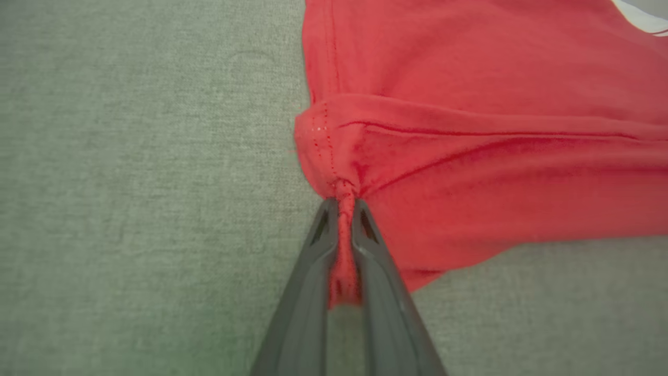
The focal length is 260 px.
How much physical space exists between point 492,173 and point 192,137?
134mm

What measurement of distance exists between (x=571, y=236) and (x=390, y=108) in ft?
0.34

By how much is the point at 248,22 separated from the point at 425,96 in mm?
104

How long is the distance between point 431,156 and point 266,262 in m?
0.08

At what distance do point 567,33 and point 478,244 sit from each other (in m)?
0.18

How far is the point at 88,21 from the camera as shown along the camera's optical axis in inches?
4.78

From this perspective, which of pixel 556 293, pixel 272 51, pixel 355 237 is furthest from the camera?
pixel 272 51

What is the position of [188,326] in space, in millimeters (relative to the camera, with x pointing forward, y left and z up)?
(81, 48, -42)

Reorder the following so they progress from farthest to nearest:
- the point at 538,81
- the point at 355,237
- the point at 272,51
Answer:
the point at 538,81, the point at 272,51, the point at 355,237

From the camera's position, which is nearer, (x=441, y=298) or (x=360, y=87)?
(x=441, y=298)

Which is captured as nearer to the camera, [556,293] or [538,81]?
[556,293]

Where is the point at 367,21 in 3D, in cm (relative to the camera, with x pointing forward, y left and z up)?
(14.2, -1.9, 10.2)

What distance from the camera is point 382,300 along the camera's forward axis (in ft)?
0.21

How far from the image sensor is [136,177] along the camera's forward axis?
0.09m

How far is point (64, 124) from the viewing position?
97mm

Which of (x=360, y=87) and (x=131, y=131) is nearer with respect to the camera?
(x=131, y=131)

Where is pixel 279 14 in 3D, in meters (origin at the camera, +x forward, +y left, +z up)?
(0.141, 0.031, 0.106)

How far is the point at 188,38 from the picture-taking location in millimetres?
123

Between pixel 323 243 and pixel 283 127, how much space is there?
0.06m

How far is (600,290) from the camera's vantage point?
4.25 inches

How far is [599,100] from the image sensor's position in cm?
14.4

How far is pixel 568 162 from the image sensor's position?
0.12 m

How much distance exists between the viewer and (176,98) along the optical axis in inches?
4.24
